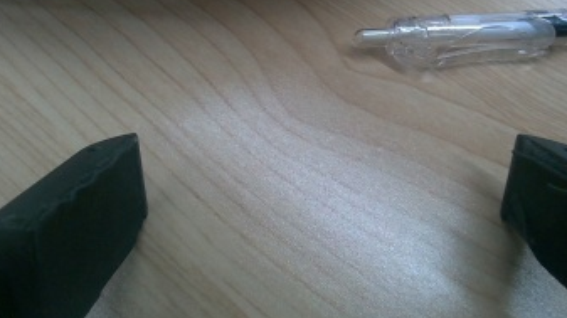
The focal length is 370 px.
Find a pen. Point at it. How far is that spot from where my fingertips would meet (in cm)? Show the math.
Where the fingertips would meet: at (319, 154), depth: about 11.2 cm
Pen: at (433, 41), depth: about 11.2 cm
Forward = object depth - fingertip depth = 11.2 - 11.2 = 0.0 cm
Right of the fingertips: about 3.5 cm
Down from the fingertips: about -3.5 cm
Total distance = sqrt(forward^2 + right^2 + down^2) = sqrt(0.0^2 + 3.5^2 + (-3.5)^2) = 4.9 cm
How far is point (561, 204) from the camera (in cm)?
6.9
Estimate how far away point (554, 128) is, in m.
0.11
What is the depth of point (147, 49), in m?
0.12
